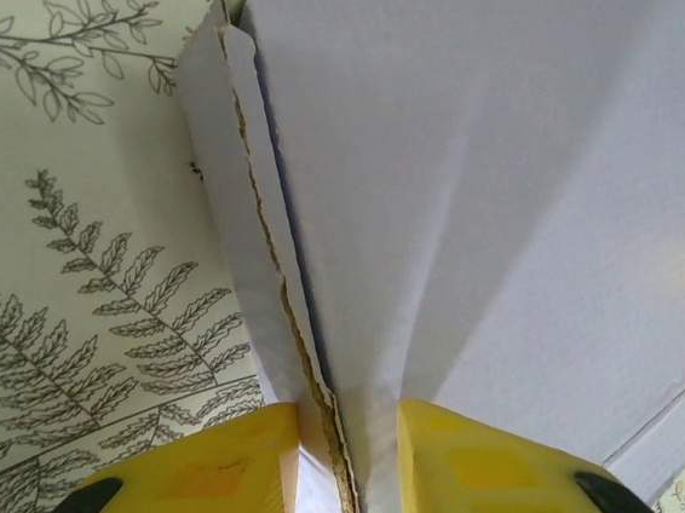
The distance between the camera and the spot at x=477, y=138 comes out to eleven centimetres.
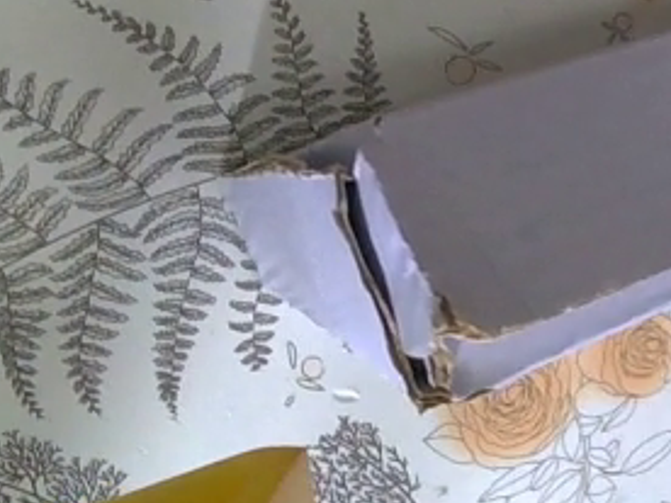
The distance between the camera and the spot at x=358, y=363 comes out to twenty-six centimetres.
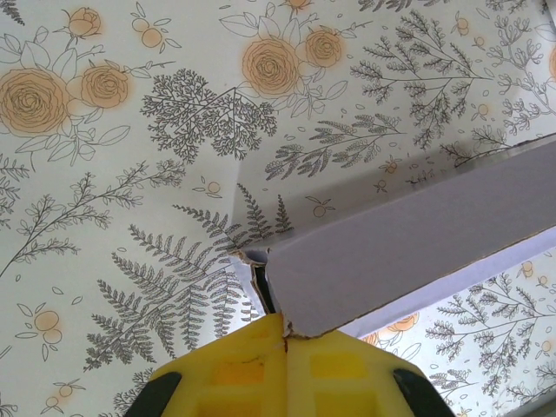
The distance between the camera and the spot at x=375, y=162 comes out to twenty-five centimetres.
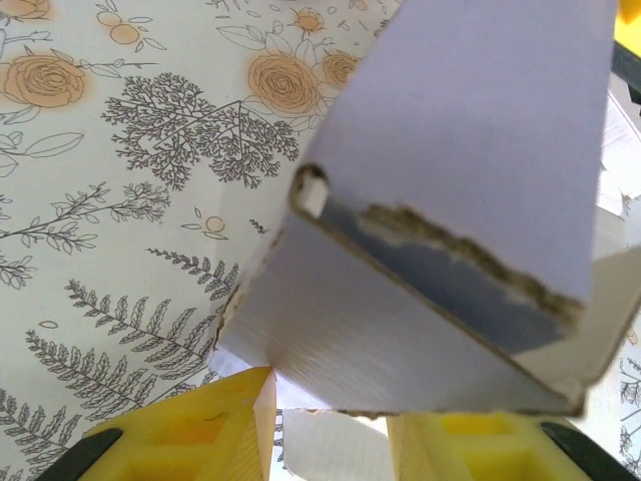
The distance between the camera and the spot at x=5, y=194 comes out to fourteen centimetres.
